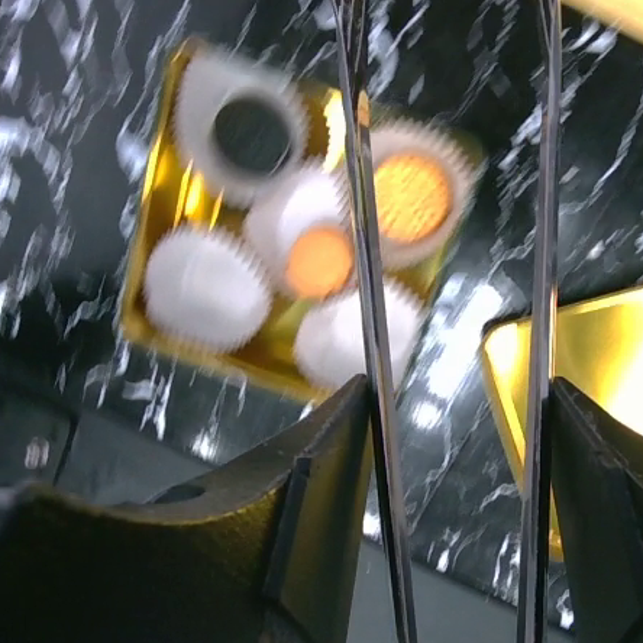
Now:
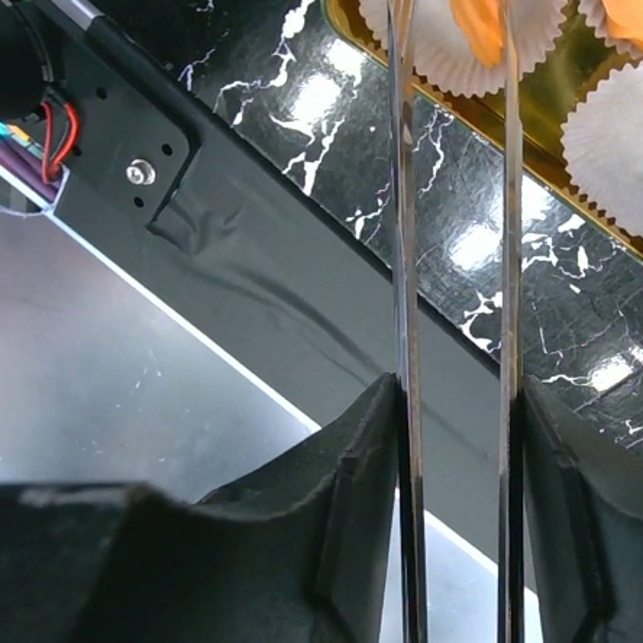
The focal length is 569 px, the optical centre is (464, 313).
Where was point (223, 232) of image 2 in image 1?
[109, 480]
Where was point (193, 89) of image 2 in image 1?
[65, 389]
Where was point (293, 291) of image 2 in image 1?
hidden
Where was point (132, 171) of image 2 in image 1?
[30, 459]
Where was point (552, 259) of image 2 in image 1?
hidden
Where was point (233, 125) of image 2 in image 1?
[98, 407]
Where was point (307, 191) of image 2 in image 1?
[160, 436]
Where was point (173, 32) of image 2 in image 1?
[44, 359]
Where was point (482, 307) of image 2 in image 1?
hidden
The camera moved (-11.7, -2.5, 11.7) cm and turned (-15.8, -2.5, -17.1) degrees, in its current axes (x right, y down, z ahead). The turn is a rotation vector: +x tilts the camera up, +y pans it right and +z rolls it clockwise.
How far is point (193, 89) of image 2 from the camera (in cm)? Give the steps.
In image 1: (65, 389)
Lens distortion: too large to triangulate
Depth ≈ 28.0 cm
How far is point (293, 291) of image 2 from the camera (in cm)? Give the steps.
In image 1: hidden, so can't triangulate
Depth ≈ 32.4 cm
